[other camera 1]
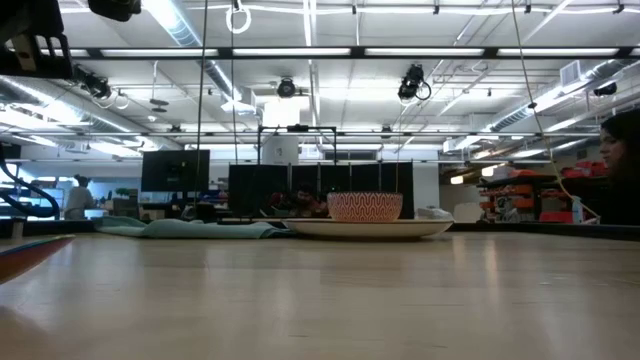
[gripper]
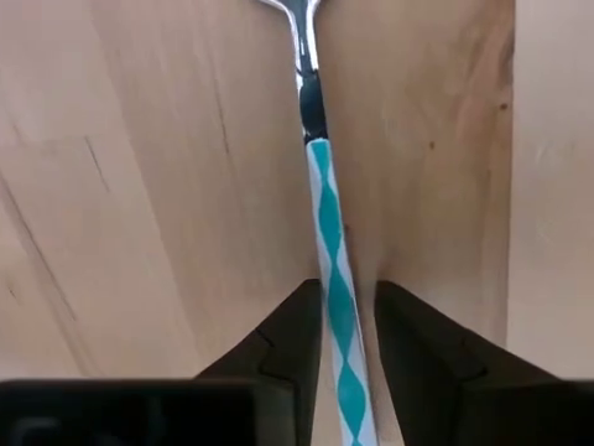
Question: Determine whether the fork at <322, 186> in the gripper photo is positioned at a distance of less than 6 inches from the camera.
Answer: yes

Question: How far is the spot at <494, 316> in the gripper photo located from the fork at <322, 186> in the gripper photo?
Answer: about 2.3 inches

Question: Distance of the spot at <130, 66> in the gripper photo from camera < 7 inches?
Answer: yes

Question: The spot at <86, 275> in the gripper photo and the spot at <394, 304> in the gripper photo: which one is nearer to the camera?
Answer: the spot at <394, 304> in the gripper photo

